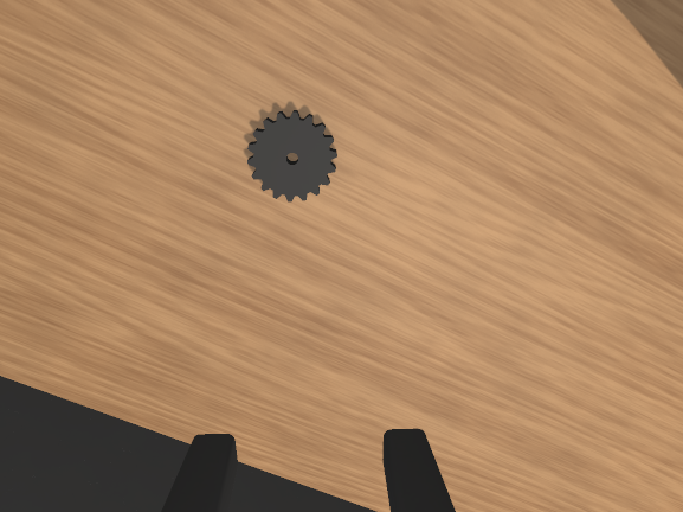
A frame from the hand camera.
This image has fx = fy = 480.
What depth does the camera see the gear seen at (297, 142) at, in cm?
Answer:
Around 28.7 centimeters.
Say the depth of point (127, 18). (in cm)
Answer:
Close to 26.5 centimeters.
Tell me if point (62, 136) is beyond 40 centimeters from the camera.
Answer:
no
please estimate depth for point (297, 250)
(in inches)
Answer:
Around 12.8 inches.
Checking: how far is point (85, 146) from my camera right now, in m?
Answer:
About 0.291 meters from the camera.
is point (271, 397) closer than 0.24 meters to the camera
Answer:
no
